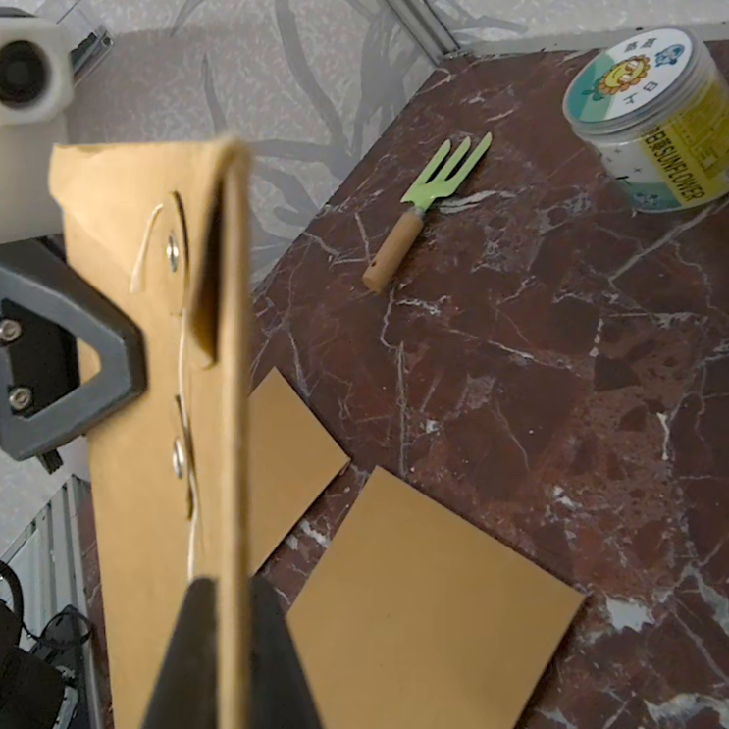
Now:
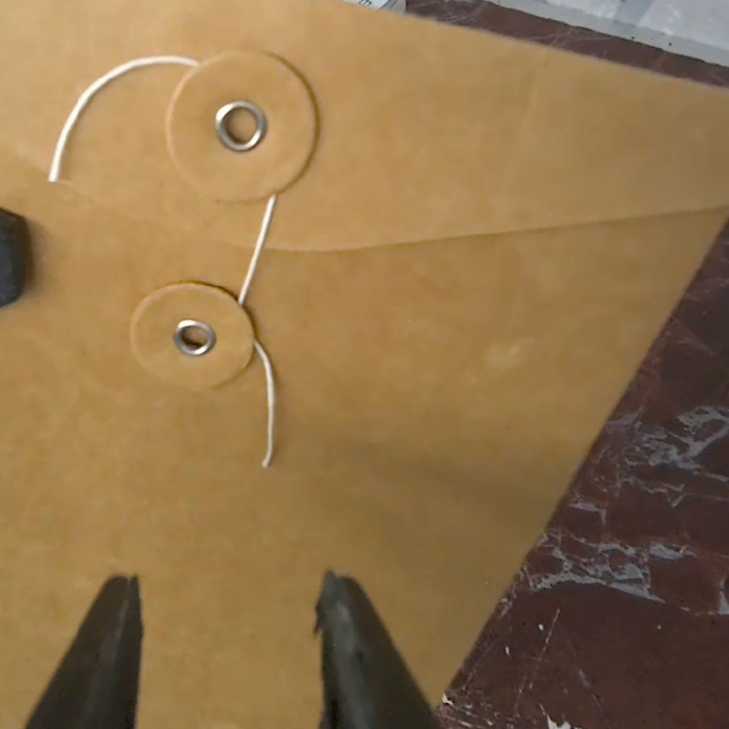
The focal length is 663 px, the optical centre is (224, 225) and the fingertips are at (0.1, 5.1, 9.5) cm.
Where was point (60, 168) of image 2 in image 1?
[139, 284]
